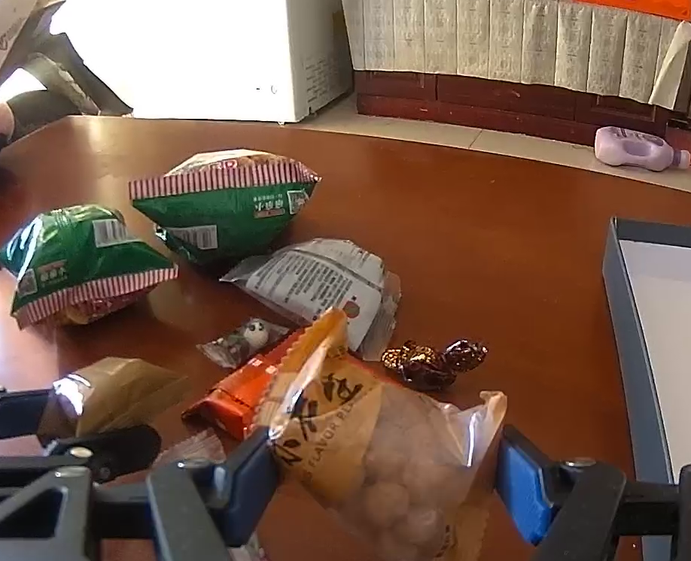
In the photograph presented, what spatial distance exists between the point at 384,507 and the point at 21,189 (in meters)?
0.63

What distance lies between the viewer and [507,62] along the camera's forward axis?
1791 millimetres

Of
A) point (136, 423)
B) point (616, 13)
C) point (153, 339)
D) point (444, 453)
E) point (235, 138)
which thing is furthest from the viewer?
point (616, 13)

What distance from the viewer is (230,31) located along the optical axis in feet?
6.35

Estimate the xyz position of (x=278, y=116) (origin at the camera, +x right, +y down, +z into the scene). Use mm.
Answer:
(-261, -625, 2072)

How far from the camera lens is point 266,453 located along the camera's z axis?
118 millimetres

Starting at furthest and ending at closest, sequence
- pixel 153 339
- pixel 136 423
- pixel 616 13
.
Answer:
pixel 616 13, pixel 153 339, pixel 136 423

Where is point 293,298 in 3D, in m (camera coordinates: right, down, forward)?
(-0.029, 0.010, 0.311)

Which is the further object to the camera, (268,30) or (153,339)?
(268,30)

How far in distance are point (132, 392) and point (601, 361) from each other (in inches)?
9.55

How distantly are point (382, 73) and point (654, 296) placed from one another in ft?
6.21

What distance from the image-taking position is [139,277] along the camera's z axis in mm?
342

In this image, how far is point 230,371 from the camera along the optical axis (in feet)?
1.00

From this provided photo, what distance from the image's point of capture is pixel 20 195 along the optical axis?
1.859ft

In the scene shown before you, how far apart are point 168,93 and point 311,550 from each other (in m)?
2.32

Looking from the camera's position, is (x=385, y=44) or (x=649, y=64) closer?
(x=649, y=64)

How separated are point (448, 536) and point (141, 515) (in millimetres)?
67

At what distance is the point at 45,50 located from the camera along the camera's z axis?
1180 millimetres

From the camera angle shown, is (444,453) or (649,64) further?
(649,64)

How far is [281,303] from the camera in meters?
0.31

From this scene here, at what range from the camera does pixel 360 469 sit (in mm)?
118

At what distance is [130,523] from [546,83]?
6.470 ft

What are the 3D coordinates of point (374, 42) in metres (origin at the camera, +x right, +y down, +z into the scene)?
(0.099, -0.895, 1.972)
